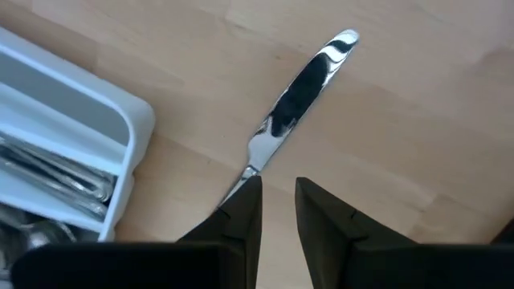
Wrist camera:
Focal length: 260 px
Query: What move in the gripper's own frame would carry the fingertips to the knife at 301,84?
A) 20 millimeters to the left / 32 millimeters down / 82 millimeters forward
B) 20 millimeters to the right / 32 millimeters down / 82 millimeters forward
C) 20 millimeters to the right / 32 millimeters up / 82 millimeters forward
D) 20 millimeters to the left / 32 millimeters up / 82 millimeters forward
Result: C
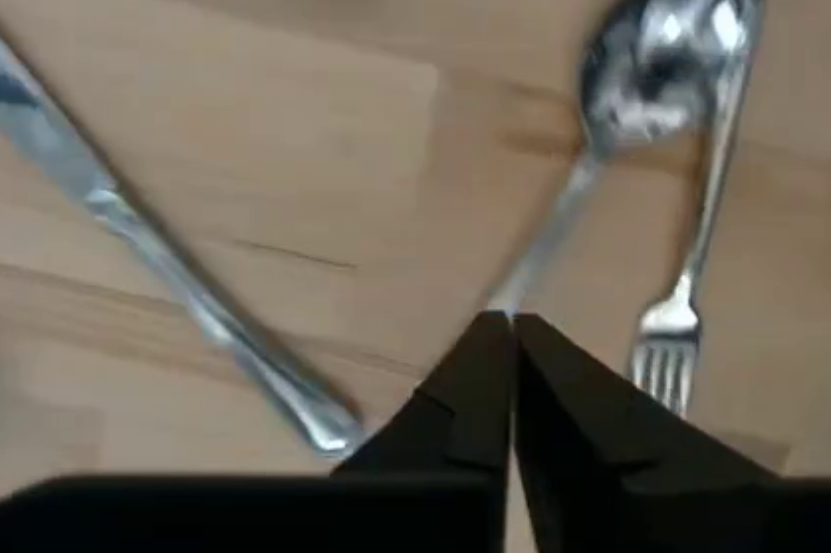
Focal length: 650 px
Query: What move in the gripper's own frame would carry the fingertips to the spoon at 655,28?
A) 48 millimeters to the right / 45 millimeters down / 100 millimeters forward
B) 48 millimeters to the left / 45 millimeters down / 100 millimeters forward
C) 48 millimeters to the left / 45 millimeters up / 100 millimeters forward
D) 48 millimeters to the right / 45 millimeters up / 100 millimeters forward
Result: D
